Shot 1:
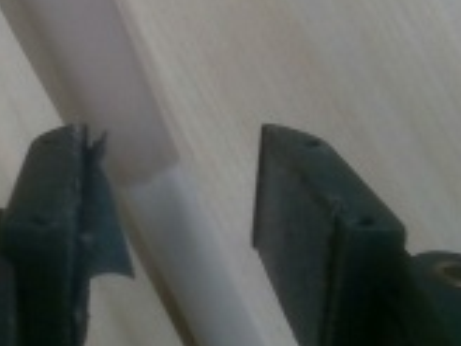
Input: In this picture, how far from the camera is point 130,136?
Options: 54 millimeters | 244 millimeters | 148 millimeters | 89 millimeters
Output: 148 millimeters
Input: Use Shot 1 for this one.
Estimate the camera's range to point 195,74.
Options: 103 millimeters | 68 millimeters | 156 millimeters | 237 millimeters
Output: 156 millimeters
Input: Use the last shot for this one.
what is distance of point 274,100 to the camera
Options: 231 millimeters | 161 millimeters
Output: 161 millimeters
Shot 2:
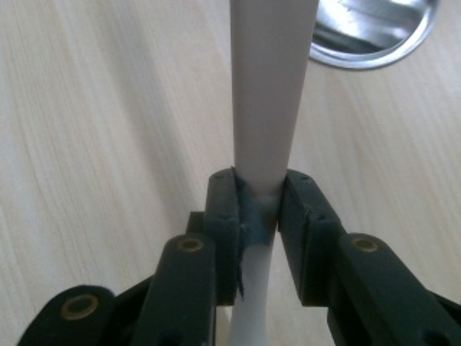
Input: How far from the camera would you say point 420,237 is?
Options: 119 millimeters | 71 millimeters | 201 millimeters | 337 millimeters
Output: 201 millimeters
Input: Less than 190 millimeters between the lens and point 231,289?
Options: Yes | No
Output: Yes
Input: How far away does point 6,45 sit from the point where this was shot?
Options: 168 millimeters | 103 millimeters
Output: 168 millimeters
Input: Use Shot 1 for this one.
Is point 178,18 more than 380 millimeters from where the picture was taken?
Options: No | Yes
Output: No
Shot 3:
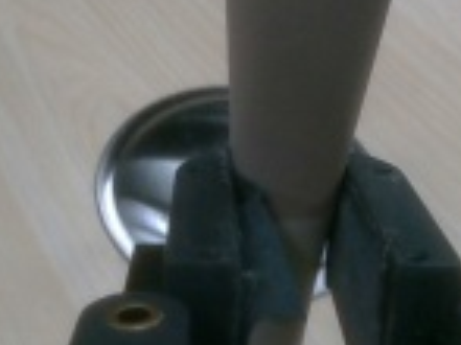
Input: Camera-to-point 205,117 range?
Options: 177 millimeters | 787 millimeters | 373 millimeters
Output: 373 millimeters
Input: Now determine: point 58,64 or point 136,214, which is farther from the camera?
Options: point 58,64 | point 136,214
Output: point 58,64
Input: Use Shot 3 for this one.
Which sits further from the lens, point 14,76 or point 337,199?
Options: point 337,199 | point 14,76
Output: point 14,76
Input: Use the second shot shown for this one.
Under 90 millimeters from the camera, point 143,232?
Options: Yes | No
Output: No
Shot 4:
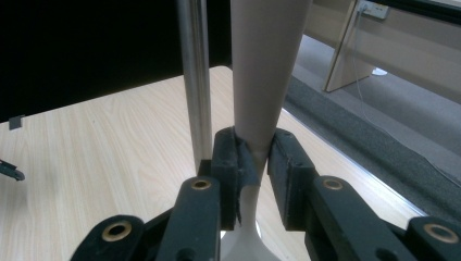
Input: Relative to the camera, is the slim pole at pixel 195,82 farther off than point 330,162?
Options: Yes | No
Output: No
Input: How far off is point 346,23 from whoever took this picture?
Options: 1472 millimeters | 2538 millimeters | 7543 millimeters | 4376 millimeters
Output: 1472 millimeters
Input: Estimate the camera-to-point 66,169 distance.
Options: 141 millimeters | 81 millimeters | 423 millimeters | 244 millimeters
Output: 423 millimeters
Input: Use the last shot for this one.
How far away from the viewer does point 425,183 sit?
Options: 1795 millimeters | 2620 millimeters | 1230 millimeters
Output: 1230 millimeters
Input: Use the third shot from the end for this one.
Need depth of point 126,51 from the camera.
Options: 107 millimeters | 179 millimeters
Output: 179 millimeters
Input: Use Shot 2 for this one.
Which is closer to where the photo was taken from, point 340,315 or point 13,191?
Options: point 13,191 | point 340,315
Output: point 340,315
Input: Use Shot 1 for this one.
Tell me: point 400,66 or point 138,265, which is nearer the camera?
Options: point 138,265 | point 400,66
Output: point 138,265
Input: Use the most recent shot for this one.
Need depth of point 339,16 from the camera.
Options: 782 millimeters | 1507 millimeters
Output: 1507 millimeters
